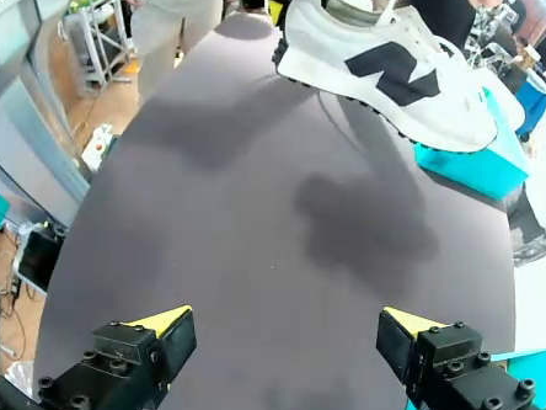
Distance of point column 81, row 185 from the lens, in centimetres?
66.9

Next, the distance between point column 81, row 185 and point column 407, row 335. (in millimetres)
900

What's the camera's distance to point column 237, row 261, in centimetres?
38.4

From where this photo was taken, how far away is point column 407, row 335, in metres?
0.078

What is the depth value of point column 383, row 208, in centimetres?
45.6

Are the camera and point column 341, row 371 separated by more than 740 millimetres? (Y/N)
N.

